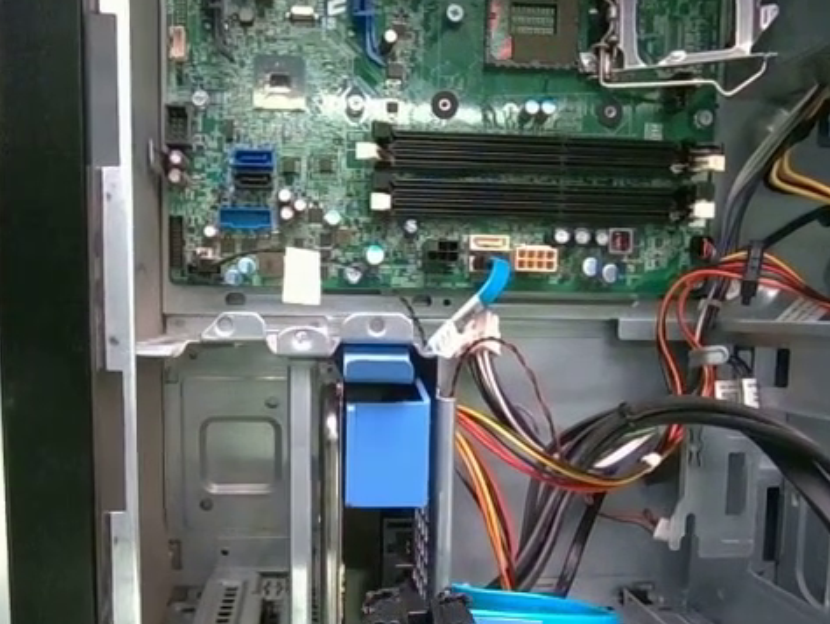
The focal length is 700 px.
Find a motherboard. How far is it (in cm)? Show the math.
Pixel: (389, 113)
Opposite edges: (165, 120), (713, 120)
Size in the image = 713 − 165 = 548 px
Physical size ≈ 24.1 cm
Distance from the camera = focal length × physical size / size in the image = 700 × 24.1 / 548 = 30.8 cm
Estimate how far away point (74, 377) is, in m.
0.147
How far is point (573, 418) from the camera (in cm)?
32.9
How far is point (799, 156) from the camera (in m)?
0.326
